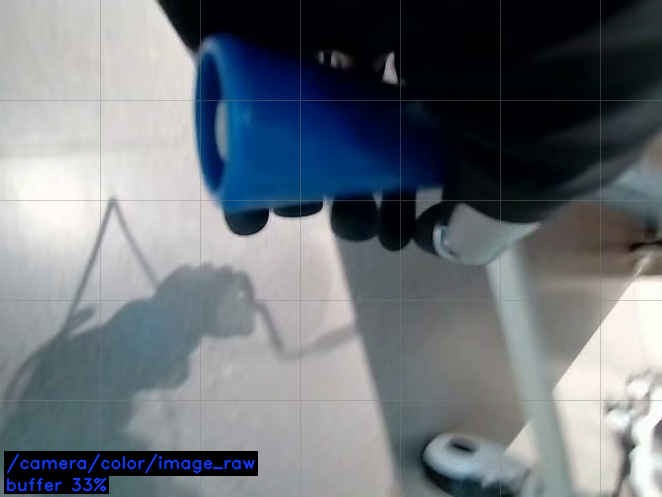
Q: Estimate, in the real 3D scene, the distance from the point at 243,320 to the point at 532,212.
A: 36.5 centimeters
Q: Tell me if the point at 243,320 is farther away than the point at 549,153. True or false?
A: True
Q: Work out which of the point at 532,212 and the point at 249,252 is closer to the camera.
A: The point at 532,212
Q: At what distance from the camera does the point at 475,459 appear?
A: 45.6 centimeters
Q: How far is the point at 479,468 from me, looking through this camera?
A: 44.1 centimeters
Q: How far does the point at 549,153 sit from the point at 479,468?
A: 50.5 centimeters
